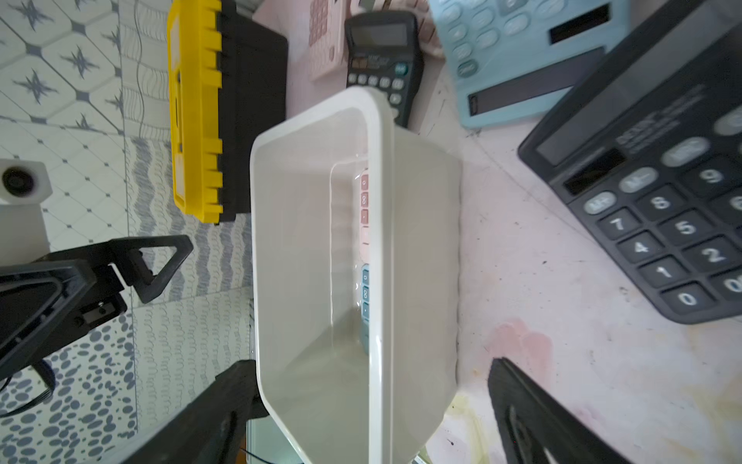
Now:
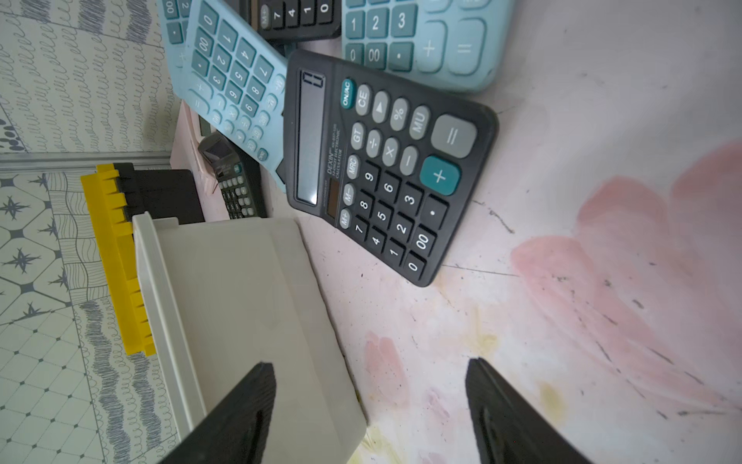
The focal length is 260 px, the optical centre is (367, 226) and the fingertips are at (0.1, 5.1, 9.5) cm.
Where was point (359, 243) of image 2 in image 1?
[600, 237]
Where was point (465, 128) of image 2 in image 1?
out of view
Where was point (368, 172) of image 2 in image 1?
[715, 170]
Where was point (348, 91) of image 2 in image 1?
out of view
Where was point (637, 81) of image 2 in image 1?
out of view
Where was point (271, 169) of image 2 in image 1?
[463, 89]
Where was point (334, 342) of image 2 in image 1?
[453, 305]
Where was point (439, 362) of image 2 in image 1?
[622, 392]
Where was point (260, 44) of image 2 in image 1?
out of view
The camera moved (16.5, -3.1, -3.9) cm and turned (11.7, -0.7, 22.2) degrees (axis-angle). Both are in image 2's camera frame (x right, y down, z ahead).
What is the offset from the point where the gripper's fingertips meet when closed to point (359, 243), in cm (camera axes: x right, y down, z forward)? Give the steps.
Match in image 1: (600, 237)
Lens distortion: small
Without the rotation = (600, 237) rotated by (-11.7, 0.7, -22.2) degrees = (601, 199)
Disparity in x = 601 − 359 = 242 px
Pixels from centre = 601 − 367 = 234 px
Depth = (focal length × move right − pixels from centre × move ahead) ÷ disparity = (260 × 16.5 − 234 × (-3.9)) ÷ 242 = (4290 − (-912.6)) ÷ 242 = 5202.6 ÷ 242 = 21.5 cm
Right of the camera ≈ -0.6 cm
Down from the camera ≈ 1.2 cm
Offset = (right, down, depth) − fingertips = (-0.6, 1.2, 21.5) − (0.1, 5.1, 9.5) = (-0.7, -3.9, 12.0) cm
Between the fingers? no
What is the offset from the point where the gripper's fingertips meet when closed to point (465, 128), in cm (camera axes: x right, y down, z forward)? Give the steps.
Match in image 1: out of view, so can't triangulate
Estimated depth ≈ 13.3 cm
Right of the camera ≈ 5.0 cm
Down from the camera ≈ -4.7 cm
Offset = (right, down, depth) − fingertips = (5.0, -4.7, 13.3) − (0.1, 5.1, 9.5) = (4.9, -9.8, 3.8) cm
Between the fingers? no
